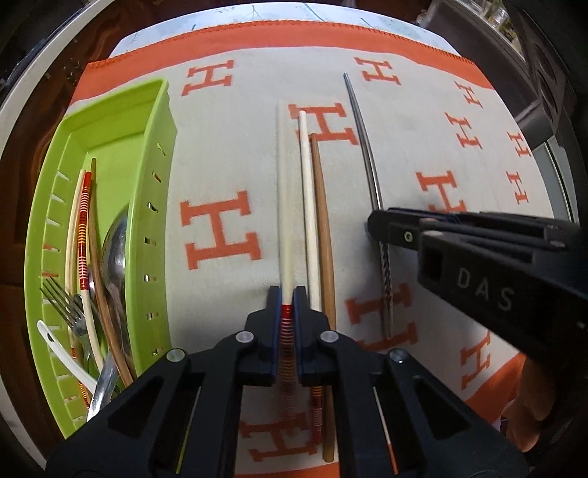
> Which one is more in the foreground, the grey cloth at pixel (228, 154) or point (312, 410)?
That would be point (312, 410).
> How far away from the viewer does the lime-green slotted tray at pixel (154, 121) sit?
Looks like 10.3 centimetres.
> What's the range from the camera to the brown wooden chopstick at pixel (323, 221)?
About 13.9 centimetres from the camera.
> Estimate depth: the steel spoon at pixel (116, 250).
Estimated at 11.2 centimetres.
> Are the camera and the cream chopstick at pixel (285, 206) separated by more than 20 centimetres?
No.
